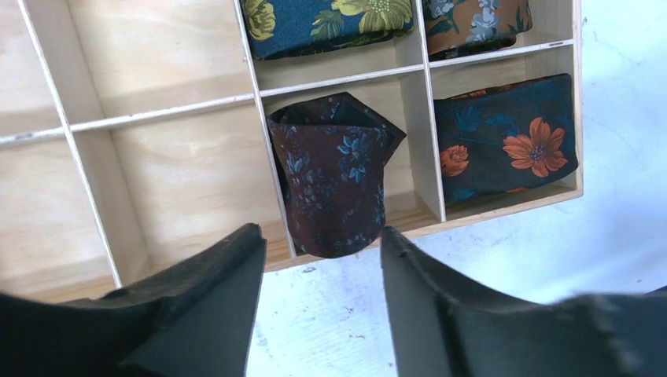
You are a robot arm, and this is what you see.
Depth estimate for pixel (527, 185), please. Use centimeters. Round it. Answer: 23
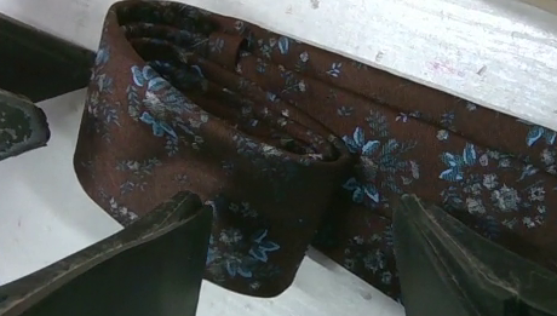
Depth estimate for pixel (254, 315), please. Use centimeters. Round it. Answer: 21
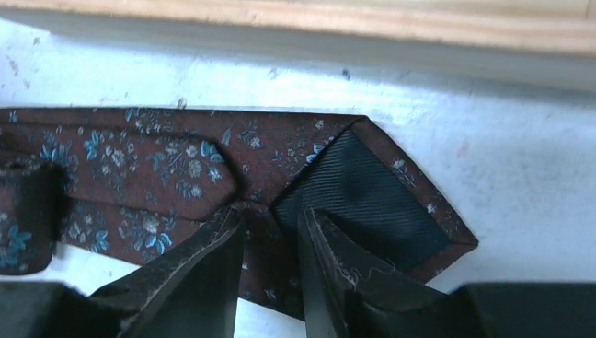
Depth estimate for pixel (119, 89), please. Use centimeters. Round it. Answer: 18
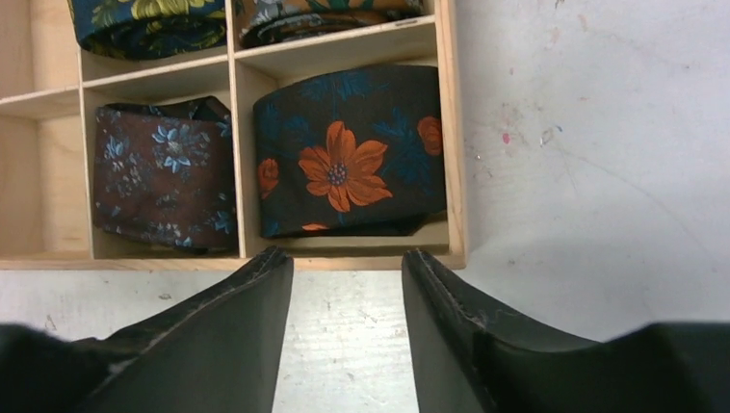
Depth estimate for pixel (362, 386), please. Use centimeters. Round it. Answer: 25
